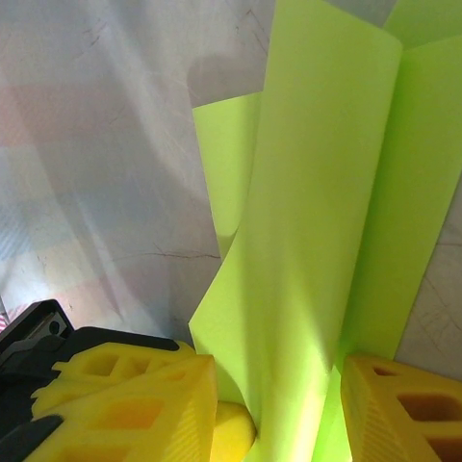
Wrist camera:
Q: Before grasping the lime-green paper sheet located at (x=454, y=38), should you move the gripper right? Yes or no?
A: Yes.
